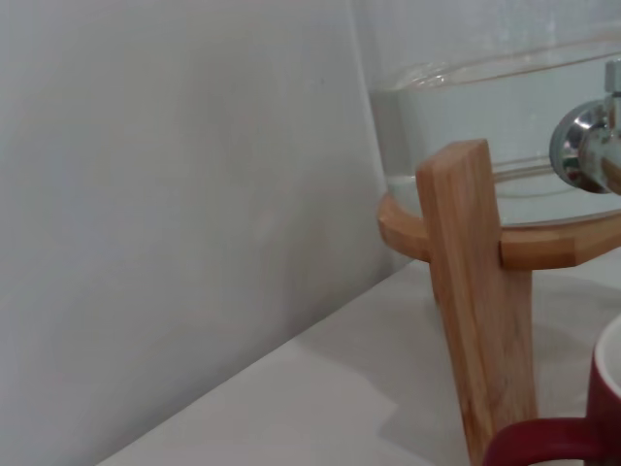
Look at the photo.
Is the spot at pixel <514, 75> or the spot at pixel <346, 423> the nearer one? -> spot at pixel <514, 75>
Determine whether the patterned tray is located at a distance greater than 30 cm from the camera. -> Patterned tray not found
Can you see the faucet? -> Yes
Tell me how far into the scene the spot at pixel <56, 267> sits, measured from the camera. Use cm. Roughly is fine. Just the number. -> 31
